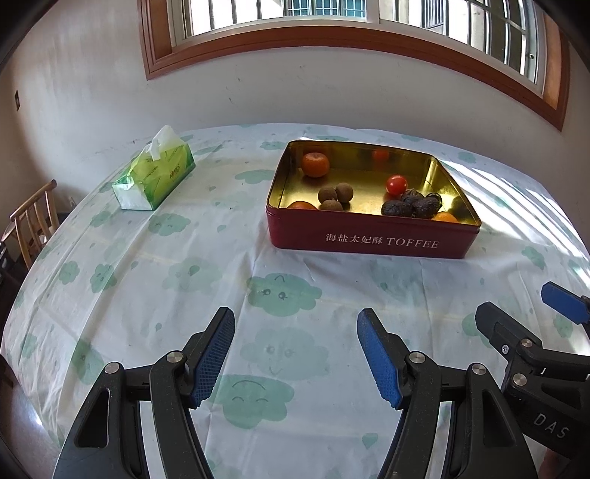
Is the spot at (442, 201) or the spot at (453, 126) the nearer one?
The spot at (442, 201)
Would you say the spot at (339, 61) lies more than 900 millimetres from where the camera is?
No
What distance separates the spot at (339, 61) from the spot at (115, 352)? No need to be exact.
About 751 millimetres
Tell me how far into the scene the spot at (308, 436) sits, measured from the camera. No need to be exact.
About 116 millimetres
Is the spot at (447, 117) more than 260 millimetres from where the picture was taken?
Yes
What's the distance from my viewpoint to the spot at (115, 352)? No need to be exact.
About 153 millimetres
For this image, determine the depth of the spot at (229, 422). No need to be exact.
About 123 millimetres
